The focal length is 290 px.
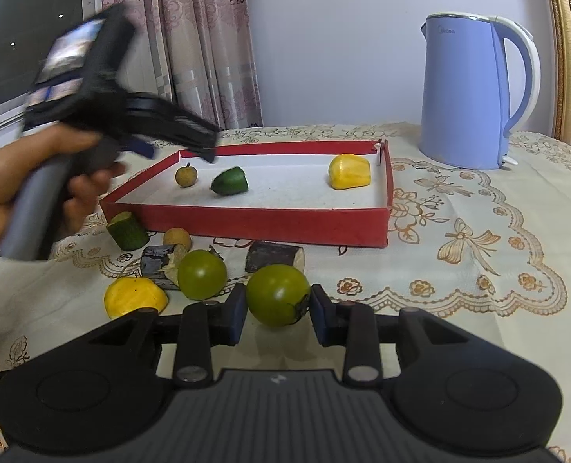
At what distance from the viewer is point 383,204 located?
0.903 ft

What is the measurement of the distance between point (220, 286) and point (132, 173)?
415 mm

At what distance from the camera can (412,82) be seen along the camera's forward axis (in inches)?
36.56

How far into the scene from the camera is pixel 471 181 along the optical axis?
1.070 feet

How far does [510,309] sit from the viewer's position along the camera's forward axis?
0.506ft

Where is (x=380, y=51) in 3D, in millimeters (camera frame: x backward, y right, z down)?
(-927, 373, -687)

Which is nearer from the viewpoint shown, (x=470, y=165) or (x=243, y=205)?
(x=243, y=205)

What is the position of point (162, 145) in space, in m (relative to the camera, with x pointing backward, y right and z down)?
(-0.640, -0.297, -0.206)

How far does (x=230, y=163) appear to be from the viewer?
430 millimetres

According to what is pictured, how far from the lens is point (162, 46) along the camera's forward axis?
2.686 ft

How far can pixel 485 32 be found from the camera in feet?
0.845

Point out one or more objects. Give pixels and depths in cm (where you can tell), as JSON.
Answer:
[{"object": "small brown fruit", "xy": [177, 238]}, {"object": "red tray", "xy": [247, 221], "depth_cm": 24.7}, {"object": "blue kettle", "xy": [470, 92], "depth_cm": 31.5}, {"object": "green tomato", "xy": [277, 301], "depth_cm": 12.9}, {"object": "cucumber stub", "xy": [128, 230], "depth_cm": 26.2}, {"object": "small brown-yellow fruit", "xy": [187, 176], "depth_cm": 37.3}]

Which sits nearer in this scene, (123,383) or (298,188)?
(123,383)

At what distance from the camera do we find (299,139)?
53.1cm

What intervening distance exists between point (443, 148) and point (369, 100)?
80.2 cm

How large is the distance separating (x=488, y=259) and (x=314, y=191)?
202 millimetres

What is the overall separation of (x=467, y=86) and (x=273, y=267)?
0.383 meters

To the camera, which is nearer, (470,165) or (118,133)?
(118,133)
